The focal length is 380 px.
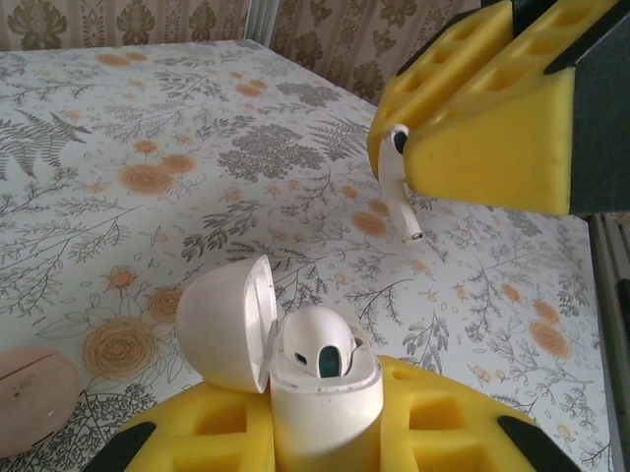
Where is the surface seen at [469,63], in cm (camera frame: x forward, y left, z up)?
(11.4, -4.5, 5.2)

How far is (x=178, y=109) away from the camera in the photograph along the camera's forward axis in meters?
0.462

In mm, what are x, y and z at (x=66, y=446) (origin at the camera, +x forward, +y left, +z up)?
(181, 120, -100)

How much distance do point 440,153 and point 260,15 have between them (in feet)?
2.664

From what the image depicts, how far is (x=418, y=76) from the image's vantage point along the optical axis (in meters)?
0.122

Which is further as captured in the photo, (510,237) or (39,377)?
(510,237)

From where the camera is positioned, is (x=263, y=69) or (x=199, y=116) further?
(x=263, y=69)

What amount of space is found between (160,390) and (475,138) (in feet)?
0.682

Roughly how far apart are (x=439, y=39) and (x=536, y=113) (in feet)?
0.191

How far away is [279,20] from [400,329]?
71.7 centimetres

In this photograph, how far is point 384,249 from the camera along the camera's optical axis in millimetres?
380

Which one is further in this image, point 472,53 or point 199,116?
point 199,116

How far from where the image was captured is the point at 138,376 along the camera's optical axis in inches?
8.49

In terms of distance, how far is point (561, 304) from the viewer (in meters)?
0.407

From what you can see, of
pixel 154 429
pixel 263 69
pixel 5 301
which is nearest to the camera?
pixel 154 429

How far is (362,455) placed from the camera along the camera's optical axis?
63 mm

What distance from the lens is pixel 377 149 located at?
0.109 m

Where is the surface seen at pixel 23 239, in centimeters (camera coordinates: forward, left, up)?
(25.8, 20.1, -0.2)

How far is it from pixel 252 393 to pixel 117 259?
241 mm

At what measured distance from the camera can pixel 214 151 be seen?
16.35 inches

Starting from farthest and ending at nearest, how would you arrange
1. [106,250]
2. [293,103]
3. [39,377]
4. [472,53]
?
[293,103] > [106,250] > [39,377] > [472,53]

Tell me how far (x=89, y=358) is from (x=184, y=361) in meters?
0.052

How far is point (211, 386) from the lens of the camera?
0.072 m
